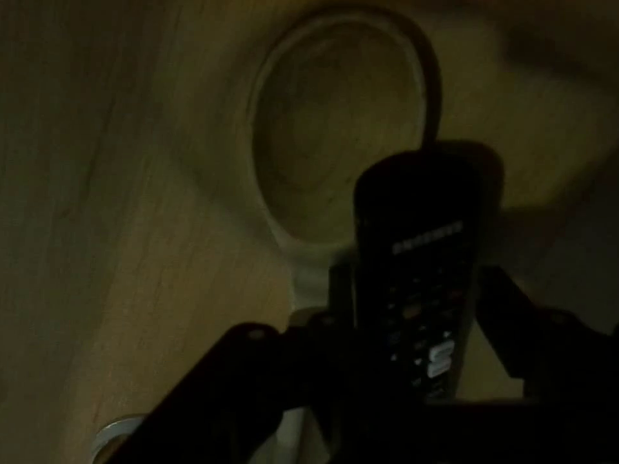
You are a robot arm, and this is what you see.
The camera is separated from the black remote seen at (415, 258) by 16.1 centimeters.
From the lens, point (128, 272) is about 17.3 centimeters away.
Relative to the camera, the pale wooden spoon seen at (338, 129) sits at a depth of 15.3 centimeters.
